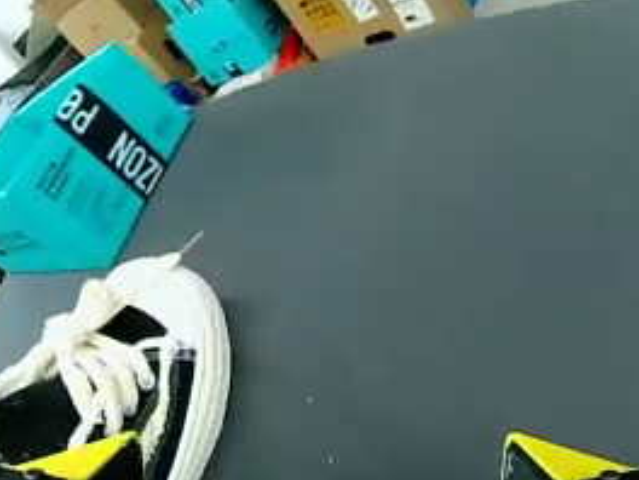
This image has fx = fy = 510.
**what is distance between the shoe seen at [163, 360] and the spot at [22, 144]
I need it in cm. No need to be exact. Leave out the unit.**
67

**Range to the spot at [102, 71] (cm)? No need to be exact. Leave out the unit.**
51

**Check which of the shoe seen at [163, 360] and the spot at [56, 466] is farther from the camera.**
shoe seen at [163, 360]

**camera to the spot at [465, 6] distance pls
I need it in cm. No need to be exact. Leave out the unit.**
167

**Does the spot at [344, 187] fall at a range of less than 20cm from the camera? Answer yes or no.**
no

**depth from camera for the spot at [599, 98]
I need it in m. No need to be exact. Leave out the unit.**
0.30

